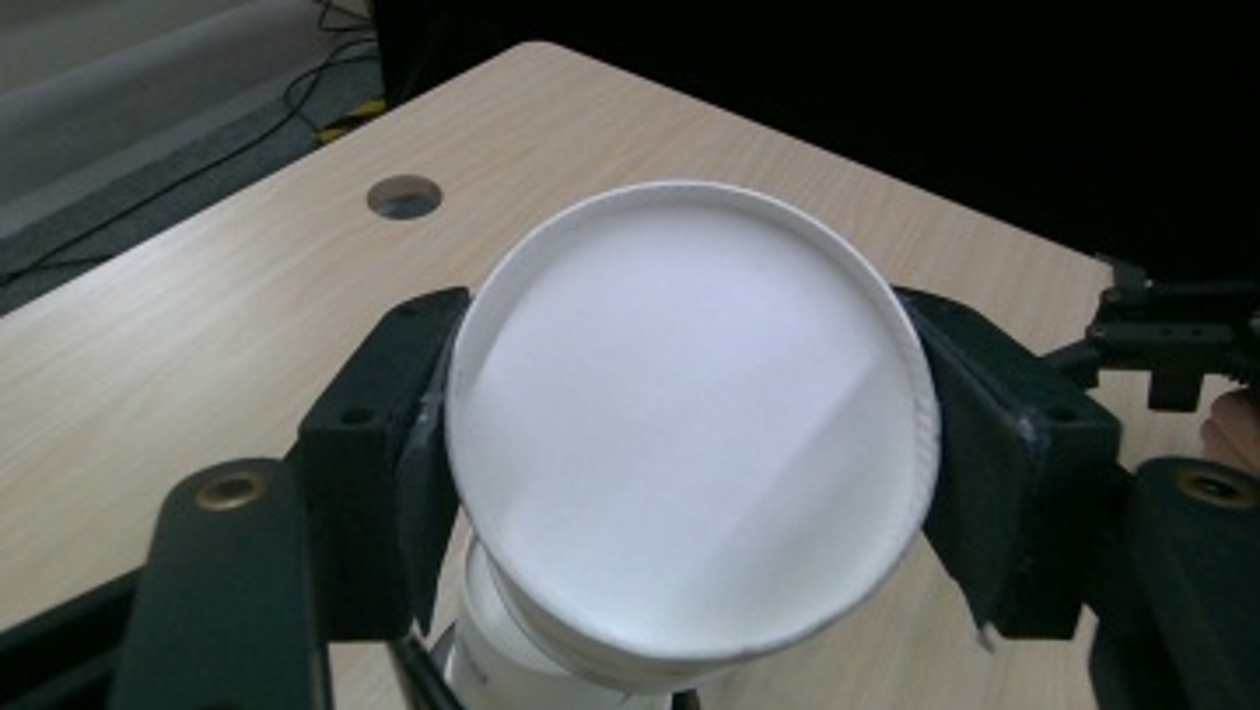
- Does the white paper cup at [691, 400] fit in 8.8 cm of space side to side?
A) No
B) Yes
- B)
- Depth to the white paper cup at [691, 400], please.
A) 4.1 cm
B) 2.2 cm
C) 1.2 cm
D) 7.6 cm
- D)
